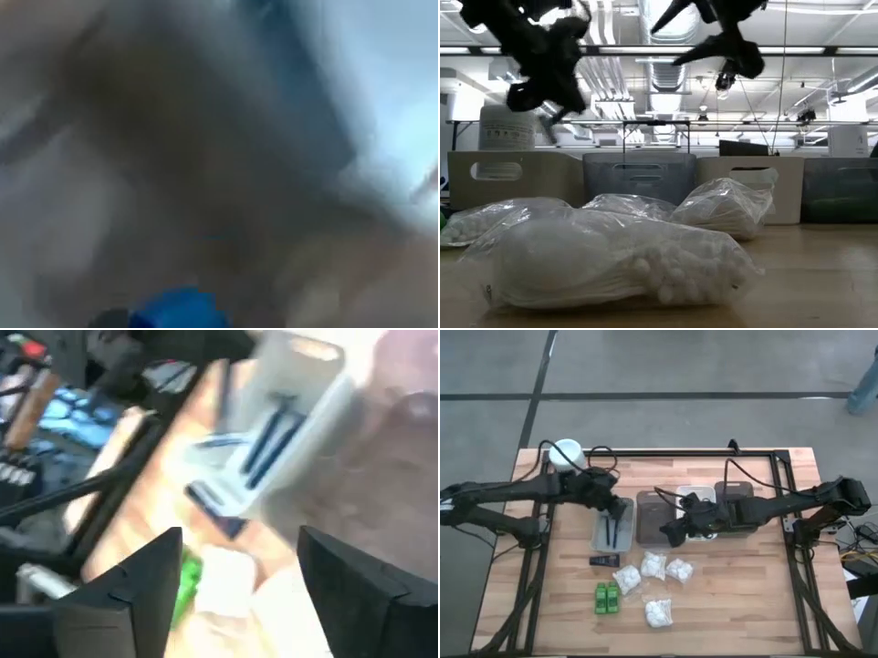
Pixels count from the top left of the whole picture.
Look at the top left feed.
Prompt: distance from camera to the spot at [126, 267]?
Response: 11.4 inches

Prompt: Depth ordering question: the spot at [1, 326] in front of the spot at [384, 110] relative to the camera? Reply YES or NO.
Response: YES

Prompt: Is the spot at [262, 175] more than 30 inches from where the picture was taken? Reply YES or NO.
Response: NO

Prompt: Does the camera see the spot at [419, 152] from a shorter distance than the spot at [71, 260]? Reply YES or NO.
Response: NO

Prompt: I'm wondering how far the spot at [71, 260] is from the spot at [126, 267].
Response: 1.0 inches

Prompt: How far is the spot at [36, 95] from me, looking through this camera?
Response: 11.4 inches

